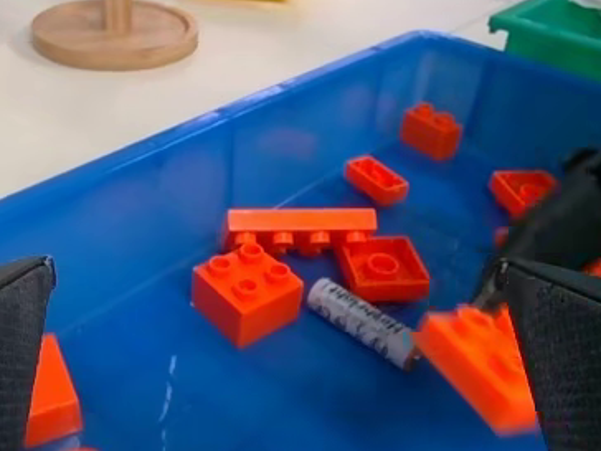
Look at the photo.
Answer this for the image: point [30, 275] closer to the camera than the battery @ [364, 321]?
A: Yes
B: No
Answer:
A
How far is it from point [152, 384] over to the battery @ [364, 321]?
A: 5 cm
B: 8 cm
C: 19 cm
D: 12 cm
Answer:
B
Kindly provide the distance between point [562, 225] and point [80, 215].
A: 7 cm
B: 3 cm
C: 1 cm
D: 15 cm
Answer:
D
What's the difference between how far point [152, 384] is and how far point [562, 225] is from the camera?
A: 2 cm
B: 8 cm
C: 4 cm
D: 18 cm
Answer:
C
What depth does the camera see point [198, 204] at?
A: 78 cm
B: 133 cm
C: 27 cm
D: 46 cm
Answer:
C
Quick check: how far is point [440, 90] from point [436, 332]?
A: 47 cm
B: 23 cm
Answer:
B
